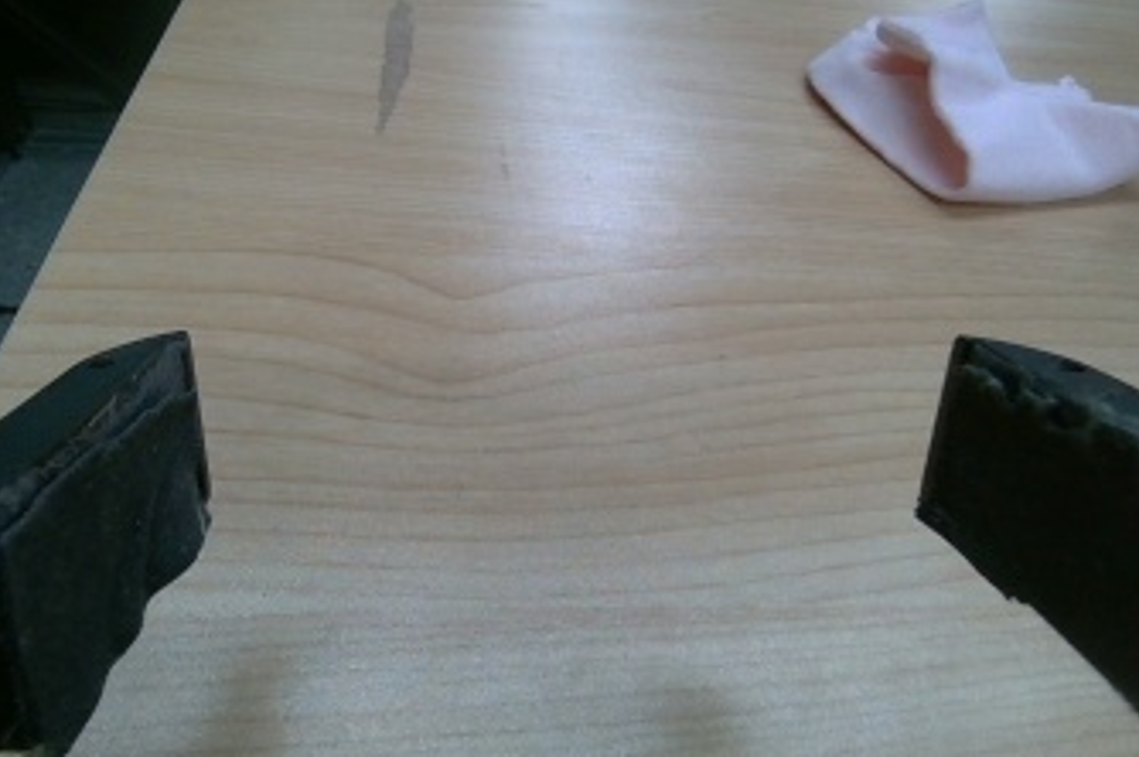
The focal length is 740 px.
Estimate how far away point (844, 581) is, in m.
0.130
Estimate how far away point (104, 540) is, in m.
0.069
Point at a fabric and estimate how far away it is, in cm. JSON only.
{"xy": [997, 138], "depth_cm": 21.2}
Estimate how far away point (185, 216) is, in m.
0.178
